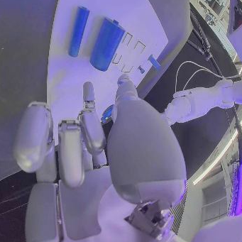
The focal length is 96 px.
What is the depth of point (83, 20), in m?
0.086
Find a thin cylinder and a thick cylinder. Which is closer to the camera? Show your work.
Thin cylinder: at (77, 30), depth ≈ 9.2 cm
Thick cylinder: at (105, 44), depth ≈ 12.3 cm
Depths: 9.2 < 12.3
Answer: thin cylinder
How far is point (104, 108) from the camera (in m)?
0.356
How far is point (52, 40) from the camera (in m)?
0.093
